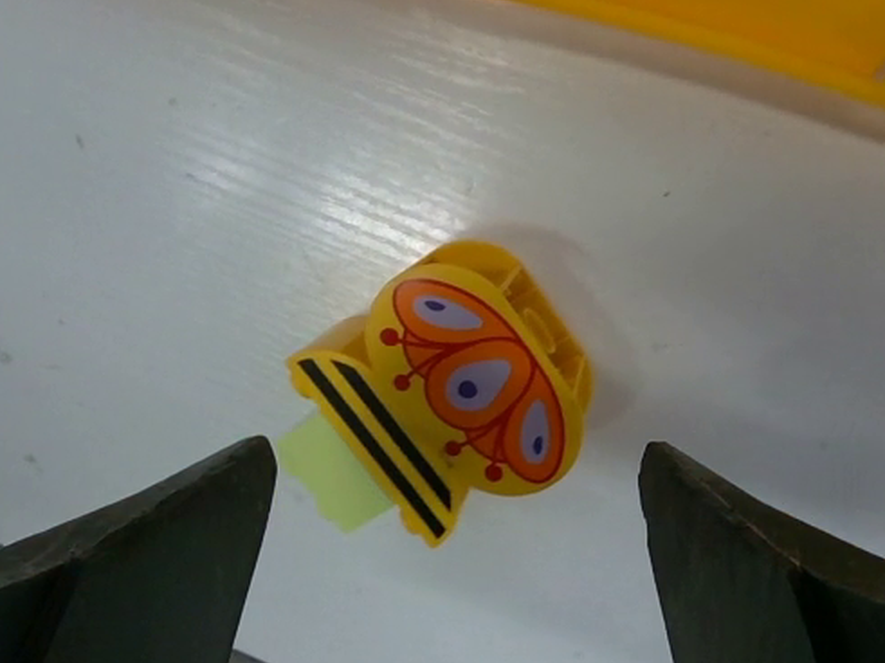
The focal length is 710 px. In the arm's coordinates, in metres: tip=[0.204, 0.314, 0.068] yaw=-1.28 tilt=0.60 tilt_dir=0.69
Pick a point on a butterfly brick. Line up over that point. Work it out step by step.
Butterfly brick: at (474, 384)
Going straight down, the gripper lands at: (484, 415)
Offset right in the picture ≈ -0.002 m
Offset up in the picture ≈ 0.008 m
Picture right, in the arm's axes = (cos(yaw), sin(yaw)) = (cos(-1.28), sin(-1.28)) = (0.287, -0.958)
Picture up, in the arm's axes = (-sin(yaw), cos(yaw)) = (0.958, 0.287)
Move = offset right · picture right + offset up · picture up = -0.002 · (0.287, -0.958) + 0.008 · (0.958, 0.287) = (0.007, 0.004) m
Target = tip + move = (0.204, 0.314) + (0.007, 0.004) = (0.211, 0.318) m
Distance to move = √(0.007² + 0.004²) = 0.008 m
Lined up to begin with (within 0.02 m)? 0.008 < 0.02, so yes
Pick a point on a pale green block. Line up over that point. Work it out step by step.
Pale green block: at (339, 483)
Going straight down, the gripper lands at: (484, 415)
Offset right in the picture ≈ -0.040 m
Offset up in the picture ≈ -0.025 m
Picture right, in the arm's axes = (cos(yaw), sin(yaw)) = (cos(-1.28), sin(-1.28)) = (0.287, -0.958)
Picture up, in the arm's axes = (-sin(yaw), cos(yaw)) = (0.958, 0.287)
Move = offset right · picture right + offset up · picture up = -0.040 · (0.287, -0.958) + (-0.025) · (0.958, 0.287) = (-0.035, 0.031) m
Target = tip + move = (0.204, 0.314) + (-0.035, 0.031) = (0.169, 0.345) m
Distance to move = √((-0.035)² + 0.031²) = 0.047 m
Lined up to begin with (within 0.02 m)? 0.047 ≥ 0.02, so no
